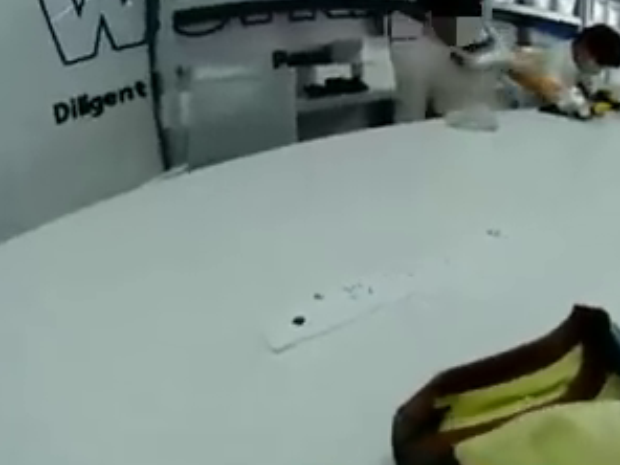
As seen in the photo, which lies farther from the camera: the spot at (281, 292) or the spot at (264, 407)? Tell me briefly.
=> Farther: the spot at (281, 292)
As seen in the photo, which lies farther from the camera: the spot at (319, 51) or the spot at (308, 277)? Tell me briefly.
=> Farther: the spot at (319, 51)
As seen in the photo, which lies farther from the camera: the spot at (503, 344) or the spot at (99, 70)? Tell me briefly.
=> Farther: the spot at (99, 70)
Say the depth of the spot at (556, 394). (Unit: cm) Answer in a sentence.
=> Its depth is about 21.4 cm.
